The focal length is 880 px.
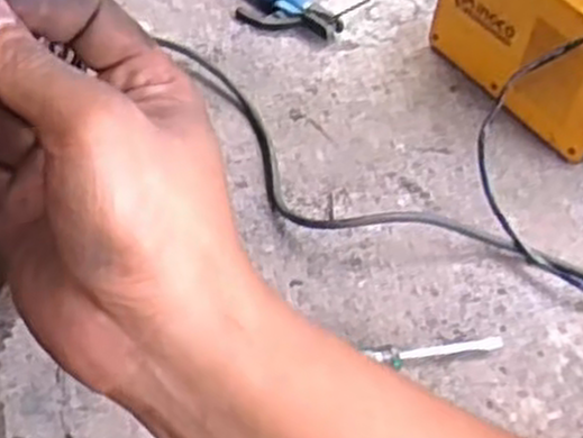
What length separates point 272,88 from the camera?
103.2 cm

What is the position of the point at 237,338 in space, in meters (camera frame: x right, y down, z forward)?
(-0.015, 0.033, 0.247)

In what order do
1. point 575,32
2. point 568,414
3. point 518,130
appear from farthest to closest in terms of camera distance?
point 518,130 > point 575,32 > point 568,414

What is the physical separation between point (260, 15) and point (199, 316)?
89.3 centimetres

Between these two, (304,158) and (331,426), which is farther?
(304,158)

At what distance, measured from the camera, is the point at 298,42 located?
107.0 cm

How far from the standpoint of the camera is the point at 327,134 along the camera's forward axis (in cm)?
99.3

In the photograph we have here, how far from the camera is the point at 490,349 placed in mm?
825

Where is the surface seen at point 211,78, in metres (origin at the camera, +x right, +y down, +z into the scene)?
(-0.094, -0.166, 1.027)

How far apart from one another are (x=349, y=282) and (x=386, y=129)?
22.0 centimetres

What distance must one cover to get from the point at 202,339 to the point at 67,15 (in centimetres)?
10.9

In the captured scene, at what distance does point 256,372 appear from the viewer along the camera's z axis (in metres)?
0.249

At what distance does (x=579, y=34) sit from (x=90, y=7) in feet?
2.411

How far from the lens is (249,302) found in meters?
0.250

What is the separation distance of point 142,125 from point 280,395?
0.276 ft

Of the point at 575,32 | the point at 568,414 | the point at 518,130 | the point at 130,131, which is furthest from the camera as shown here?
the point at 518,130

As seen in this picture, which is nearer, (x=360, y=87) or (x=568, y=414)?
(x=568, y=414)

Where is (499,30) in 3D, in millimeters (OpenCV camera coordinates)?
(224, -207, 992)

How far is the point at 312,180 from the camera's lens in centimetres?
94.3

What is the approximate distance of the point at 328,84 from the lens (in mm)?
1046

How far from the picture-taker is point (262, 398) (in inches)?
9.83

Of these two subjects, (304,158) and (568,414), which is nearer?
(568,414)

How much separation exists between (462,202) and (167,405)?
28.37 inches
